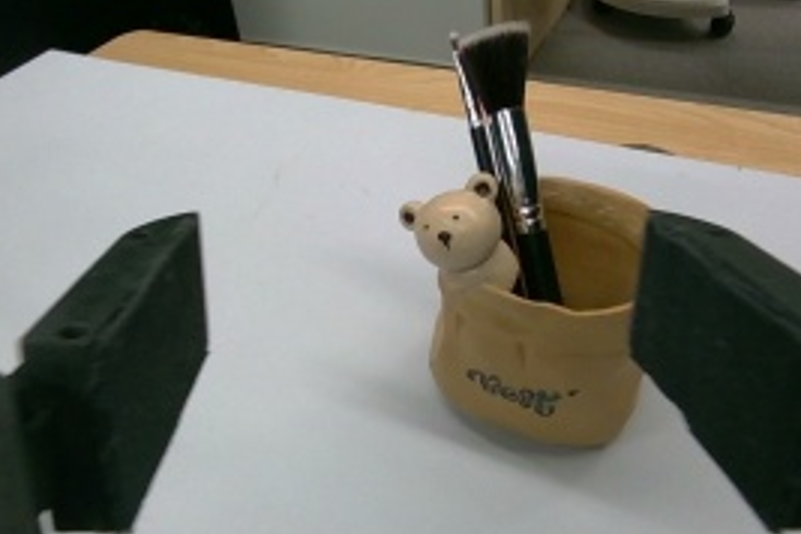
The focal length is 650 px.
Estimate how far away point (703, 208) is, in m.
0.332
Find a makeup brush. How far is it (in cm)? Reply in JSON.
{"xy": [490, 52], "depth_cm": 23.4}
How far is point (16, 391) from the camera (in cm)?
6.5
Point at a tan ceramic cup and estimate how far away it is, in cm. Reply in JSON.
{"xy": [535, 370], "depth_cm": 21.5}
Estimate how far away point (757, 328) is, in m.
0.072
